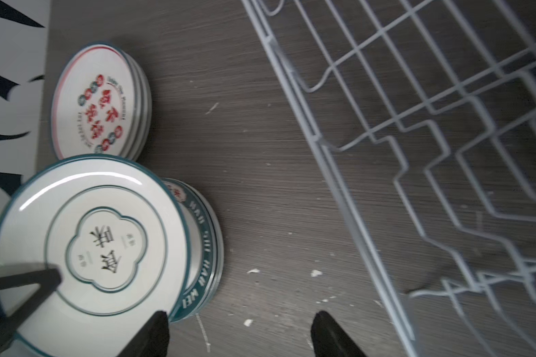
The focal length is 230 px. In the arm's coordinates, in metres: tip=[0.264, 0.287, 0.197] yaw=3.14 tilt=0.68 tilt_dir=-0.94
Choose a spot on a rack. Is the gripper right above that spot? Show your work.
Rack: at (511, 72)
Going straight down, the gripper lands at: (315, 251)
Error right in the picture ≈ 0.167 m
Error up in the picture ≈ 0.156 m
Picture right, in the arm's axes = (cos(yaw), sin(yaw)) = (cos(3.14), sin(3.14)) = (-1.000, 0.002)
Picture up, in the arm's axes = (-sin(yaw), cos(yaw)) = (-0.002, -1.000)
Move = error right × picture right + error up × picture up = 0.167 × (-1.000, 0.002) + 0.156 × (-0.002, -1.000) = (-0.167, -0.156) m
Target = tip + move = (0.264, 0.287) + (-0.167, -0.156) = (0.097, 0.131) m
Length of the move = √((-0.167)² + (-0.156)²) = 0.229 m
Lined up (within 0.02 m)? 0.229 ≥ 0.02, so no
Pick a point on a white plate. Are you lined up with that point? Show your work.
White plate: at (94, 218)
Going straight down, the gripper lands at: (315, 251)
Error right in the picture ≈ -0.192 m
Error up in the picture ≈ 0.034 m
Picture right, in the arm's axes = (cos(yaw), sin(yaw)) = (cos(3.14), sin(3.14)) = (-1.000, 0.002)
Picture up, in the arm's axes = (-sin(yaw), cos(yaw)) = (-0.002, -1.000)
Move = error right × picture right + error up × picture up = -0.192 × (-1.000, 0.002) + 0.034 × (-0.002, -1.000) = (0.192, -0.034) m
Target = tip + move = (0.264, 0.287) + (0.192, -0.034) = (0.456, 0.253) m
Length of the move = √(0.192² + (-0.034)²) = 0.195 m
Lined up (within 0.02 m)? 0.195 ≥ 0.02, so no
